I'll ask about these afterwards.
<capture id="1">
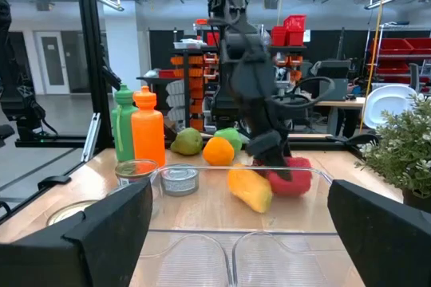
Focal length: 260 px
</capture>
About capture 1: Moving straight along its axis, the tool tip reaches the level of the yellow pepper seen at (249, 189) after 29.9 cm.
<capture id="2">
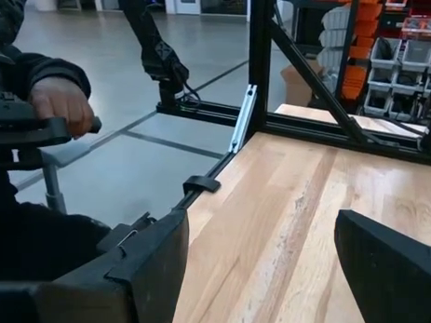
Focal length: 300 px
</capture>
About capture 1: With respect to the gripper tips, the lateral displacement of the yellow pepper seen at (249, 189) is 5.0 cm right.
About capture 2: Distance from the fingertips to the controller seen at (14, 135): 35.5 cm.
